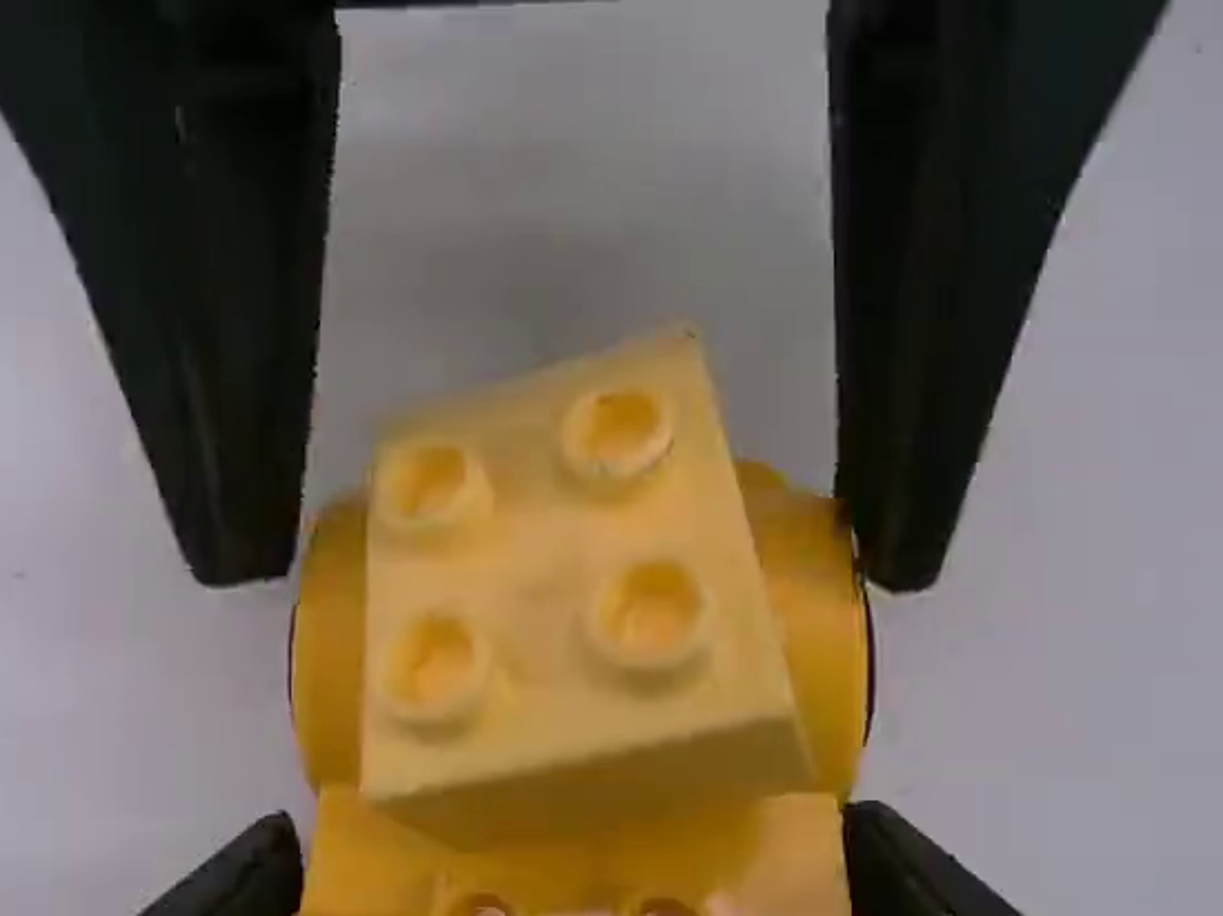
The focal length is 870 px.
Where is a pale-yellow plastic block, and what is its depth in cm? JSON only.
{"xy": [577, 668], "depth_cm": 6.3}
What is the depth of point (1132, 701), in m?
0.112
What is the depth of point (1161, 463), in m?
0.131
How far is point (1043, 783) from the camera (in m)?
0.107
